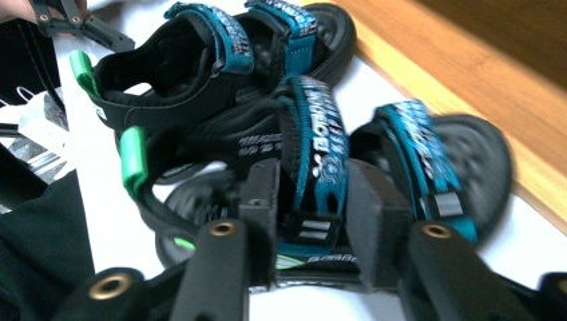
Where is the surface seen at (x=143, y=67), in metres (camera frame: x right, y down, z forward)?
(-0.091, -0.061, 0.189)

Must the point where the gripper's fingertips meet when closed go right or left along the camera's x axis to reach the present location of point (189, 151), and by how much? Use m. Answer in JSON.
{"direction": "left", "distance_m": 0.064}

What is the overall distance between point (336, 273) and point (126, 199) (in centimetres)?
16.8

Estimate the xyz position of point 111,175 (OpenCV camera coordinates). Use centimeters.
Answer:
(-13.4, 1.2, 22.6)

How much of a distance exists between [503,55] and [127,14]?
0.380 meters

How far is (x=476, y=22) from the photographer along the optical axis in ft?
0.728

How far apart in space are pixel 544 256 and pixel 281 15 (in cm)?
19.2

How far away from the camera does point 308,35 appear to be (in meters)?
0.178

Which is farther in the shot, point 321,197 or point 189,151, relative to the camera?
point 189,151

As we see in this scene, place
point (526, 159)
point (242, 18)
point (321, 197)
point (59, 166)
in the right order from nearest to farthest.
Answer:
point (321, 197), point (526, 159), point (242, 18), point (59, 166)

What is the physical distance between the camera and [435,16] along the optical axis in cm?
23.3

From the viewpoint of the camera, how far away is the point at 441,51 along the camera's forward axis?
21.4cm

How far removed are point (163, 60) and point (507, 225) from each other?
0.228 meters

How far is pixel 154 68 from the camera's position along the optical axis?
19.5 cm

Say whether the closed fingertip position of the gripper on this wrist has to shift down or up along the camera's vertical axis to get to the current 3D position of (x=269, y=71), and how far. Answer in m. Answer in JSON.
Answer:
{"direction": "up", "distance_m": 0.066}

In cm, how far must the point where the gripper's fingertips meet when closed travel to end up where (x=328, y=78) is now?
11.4

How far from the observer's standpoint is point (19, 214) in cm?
31.8

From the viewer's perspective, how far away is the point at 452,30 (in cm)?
22.2

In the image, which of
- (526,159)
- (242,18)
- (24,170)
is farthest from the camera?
(24,170)

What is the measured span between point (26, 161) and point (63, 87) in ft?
4.135

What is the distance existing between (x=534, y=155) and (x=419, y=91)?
7.4 centimetres

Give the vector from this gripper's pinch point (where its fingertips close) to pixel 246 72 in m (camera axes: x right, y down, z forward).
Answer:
(-0.029, -0.056, 0.051)

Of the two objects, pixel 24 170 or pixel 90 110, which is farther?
pixel 24 170

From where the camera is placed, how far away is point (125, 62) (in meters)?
0.176

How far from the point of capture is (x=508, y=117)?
179 mm

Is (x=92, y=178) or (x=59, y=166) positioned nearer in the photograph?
(x=92, y=178)

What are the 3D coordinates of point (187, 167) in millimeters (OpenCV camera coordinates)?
(-57, 5, 174)
